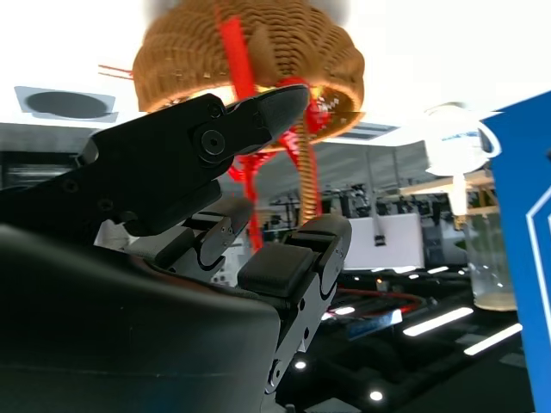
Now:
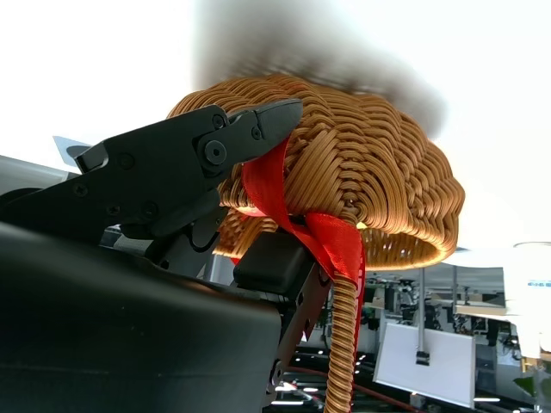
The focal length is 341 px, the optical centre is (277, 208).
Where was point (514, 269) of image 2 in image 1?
[430, 132]
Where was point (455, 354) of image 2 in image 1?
[404, 231]
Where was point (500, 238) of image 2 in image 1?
[417, 110]
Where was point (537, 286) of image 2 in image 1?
[450, 139]
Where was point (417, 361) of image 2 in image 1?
[376, 244]
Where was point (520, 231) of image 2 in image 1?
[429, 99]
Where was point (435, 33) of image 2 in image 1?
out of view
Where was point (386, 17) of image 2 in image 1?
out of view
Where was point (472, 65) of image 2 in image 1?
out of view
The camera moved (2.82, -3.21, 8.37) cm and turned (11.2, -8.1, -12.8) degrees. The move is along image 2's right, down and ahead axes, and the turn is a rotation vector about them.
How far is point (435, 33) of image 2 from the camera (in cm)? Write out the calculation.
Match in image 1: out of view, so can't triangulate
Depth by eye ≈ 14.0 cm
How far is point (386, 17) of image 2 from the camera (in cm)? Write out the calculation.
Match in image 1: out of view, so can't triangulate
Depth by eye ≈ 13.5 cm
